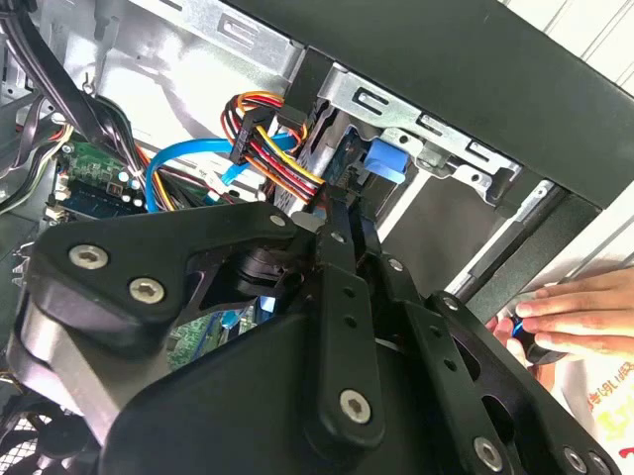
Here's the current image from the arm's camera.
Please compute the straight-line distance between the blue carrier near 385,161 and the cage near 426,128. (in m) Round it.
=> My estimate is 0.02m.
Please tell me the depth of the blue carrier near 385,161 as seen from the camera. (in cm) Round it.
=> The camera is 15cm from the blue carrier near 385,161.
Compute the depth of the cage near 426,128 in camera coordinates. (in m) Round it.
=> Somewhere near 0.14m.
